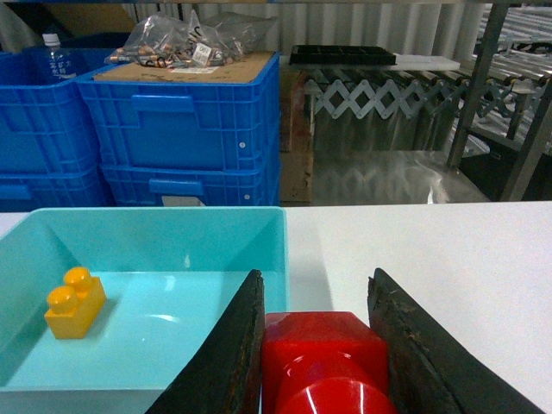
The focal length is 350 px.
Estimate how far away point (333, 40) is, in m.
1.931
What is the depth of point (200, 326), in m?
0.395
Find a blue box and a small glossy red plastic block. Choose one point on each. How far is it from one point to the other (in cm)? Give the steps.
Blue box: at (171, 266), depth ≈ 46.8 cm
Small glossy red plastic block: at (324, 361), depth ≈ 7.5 cm
Difference in the image plane ≈ 16.1 cm
Depth difference = 46.8 - 7.5 = 39.3 cm
Straight-line distance = √(difference in the image plane² + depth difference²) = √(16.1² + 39.3²) = 42.5 cm
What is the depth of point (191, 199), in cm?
67.9
